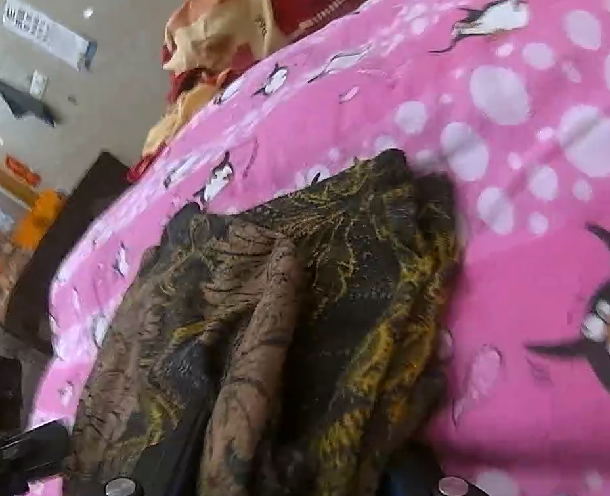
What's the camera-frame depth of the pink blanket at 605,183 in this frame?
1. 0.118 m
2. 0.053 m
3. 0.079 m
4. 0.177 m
3.
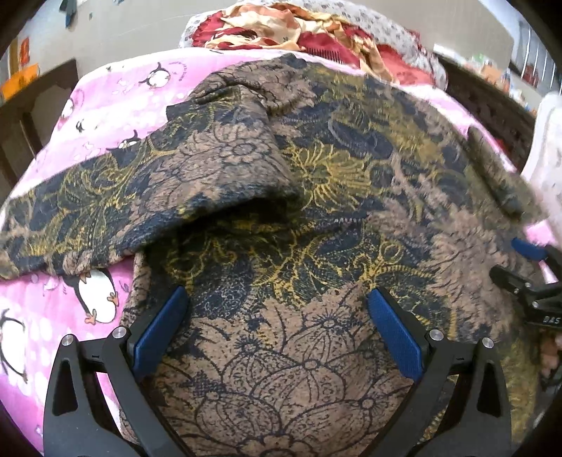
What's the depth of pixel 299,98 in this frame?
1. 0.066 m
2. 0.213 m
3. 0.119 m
2.
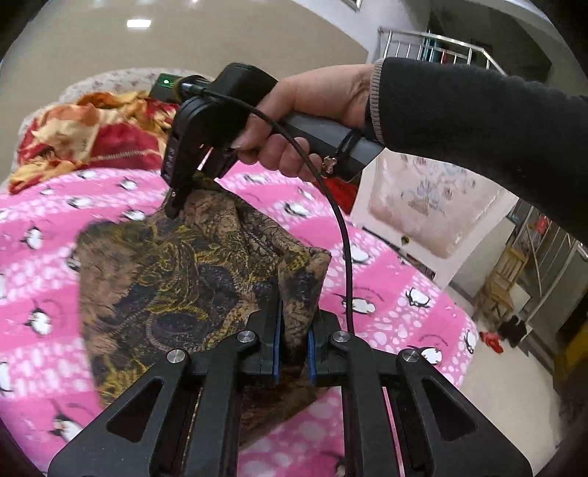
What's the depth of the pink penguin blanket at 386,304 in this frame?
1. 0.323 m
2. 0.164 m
1.
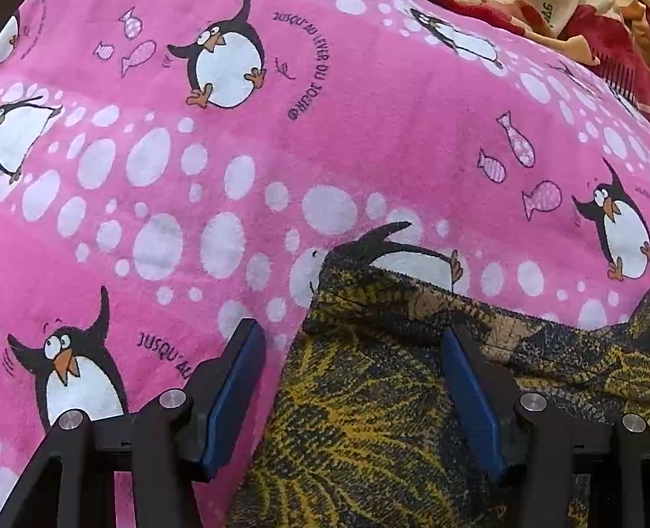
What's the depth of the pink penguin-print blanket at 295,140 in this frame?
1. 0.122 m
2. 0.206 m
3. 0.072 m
1.
